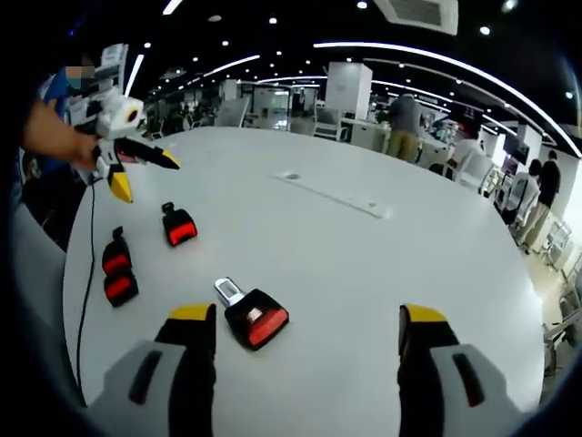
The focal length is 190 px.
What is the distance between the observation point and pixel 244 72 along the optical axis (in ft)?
16.339

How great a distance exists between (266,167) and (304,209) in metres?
0.250

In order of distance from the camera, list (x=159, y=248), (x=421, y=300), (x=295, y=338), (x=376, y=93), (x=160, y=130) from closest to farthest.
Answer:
(x=295, y=338) → (x=421, y=300) → (x=159, y=248) → (x=160, y=130) → (x=376, y=93)

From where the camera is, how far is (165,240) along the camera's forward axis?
0.854ft

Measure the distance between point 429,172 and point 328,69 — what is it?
521.3 centimetres

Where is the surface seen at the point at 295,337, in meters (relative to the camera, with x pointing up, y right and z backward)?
(-0.114, -0.003, -0.165)

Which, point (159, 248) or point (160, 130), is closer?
point (159, 248)

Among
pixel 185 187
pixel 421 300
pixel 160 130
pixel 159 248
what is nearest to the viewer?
pixel 421 300

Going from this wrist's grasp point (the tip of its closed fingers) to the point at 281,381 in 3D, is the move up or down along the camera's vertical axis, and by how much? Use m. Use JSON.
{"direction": "down", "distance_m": 0.080}

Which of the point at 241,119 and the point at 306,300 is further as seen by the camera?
the point at 241,119

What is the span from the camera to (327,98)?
452.0 cm

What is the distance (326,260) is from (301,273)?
0.042m

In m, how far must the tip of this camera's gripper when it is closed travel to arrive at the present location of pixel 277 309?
0.047

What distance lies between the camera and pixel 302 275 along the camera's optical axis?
23.4 cm

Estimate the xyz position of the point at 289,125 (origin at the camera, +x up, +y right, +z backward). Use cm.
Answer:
(279.9, -24.9, -507.4)

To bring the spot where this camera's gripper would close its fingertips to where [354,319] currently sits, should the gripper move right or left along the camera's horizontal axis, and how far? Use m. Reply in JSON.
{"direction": "right", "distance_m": 0.057}

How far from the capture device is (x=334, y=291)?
21.5cm

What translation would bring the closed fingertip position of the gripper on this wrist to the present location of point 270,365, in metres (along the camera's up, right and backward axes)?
(-0.070, -0.029, -0.013)

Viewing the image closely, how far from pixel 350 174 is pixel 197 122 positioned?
17.193 feet

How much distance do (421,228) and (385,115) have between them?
11.074 ft

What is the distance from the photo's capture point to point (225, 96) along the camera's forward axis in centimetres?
464.6

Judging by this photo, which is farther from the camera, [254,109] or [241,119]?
[254,109]

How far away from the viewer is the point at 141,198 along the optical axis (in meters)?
0.371

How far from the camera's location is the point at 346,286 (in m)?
0.222

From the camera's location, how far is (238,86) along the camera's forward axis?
4.732m

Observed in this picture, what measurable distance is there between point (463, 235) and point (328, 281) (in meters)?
0.366

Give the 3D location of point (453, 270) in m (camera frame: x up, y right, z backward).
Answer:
(-0.083, 0.263, -0.239)
